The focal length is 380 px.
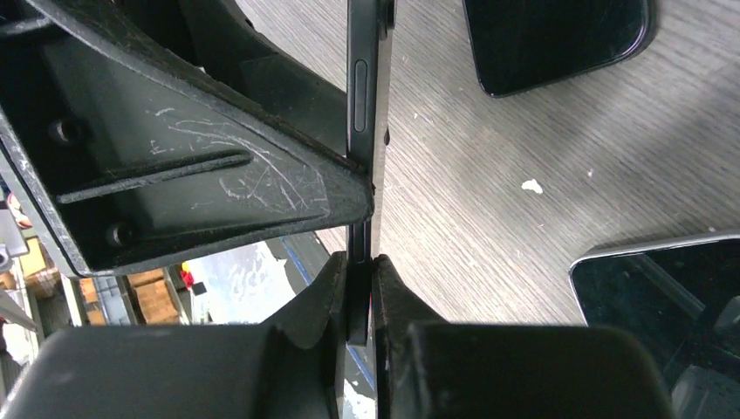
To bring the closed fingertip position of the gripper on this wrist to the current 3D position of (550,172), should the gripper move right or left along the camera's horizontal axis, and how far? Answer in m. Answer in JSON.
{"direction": "right", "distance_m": 0.089}

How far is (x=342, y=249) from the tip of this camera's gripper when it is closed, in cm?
19.0

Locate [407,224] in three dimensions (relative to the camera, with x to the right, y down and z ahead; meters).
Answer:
(0.029, 0.007, 0.261)

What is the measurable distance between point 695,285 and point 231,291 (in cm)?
64.6

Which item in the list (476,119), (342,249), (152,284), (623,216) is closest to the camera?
(623,216)

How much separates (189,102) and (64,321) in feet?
14.418

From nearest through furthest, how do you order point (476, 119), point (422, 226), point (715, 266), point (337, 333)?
point (337, 333)
point (715, 266)
point (476, 119)
point (422, 226)

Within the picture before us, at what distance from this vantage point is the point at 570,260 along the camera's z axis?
17.8cm

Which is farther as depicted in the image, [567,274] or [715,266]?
[567,274]

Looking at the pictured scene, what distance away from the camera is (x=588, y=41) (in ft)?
0.467

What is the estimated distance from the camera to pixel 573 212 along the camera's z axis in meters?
0.170

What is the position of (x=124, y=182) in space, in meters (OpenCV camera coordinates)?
(-0.066, -0.009, 0.102)

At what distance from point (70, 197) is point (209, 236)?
0.035 m

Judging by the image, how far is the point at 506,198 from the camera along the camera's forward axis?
196 millimetres

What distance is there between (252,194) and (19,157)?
0.054 metres

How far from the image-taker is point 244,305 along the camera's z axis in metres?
0.619

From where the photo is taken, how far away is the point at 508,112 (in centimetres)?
18.2

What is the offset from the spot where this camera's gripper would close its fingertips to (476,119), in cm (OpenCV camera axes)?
(6.1, -6.8, 4.8)

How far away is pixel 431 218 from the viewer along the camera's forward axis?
24.3 centimetres

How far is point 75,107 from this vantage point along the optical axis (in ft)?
0.320

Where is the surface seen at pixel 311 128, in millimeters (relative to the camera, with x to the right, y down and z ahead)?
(-24, -38, 170)

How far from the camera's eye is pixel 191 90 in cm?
9.0

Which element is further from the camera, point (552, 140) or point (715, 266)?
point (552, 140)

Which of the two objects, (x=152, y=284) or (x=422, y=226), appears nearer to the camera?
(x=422, y=226)

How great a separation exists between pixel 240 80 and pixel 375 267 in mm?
104

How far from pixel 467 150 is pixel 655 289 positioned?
0.106 meters

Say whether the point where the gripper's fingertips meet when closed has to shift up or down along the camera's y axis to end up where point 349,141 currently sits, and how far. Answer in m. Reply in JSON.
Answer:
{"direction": "up", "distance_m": 0.038}
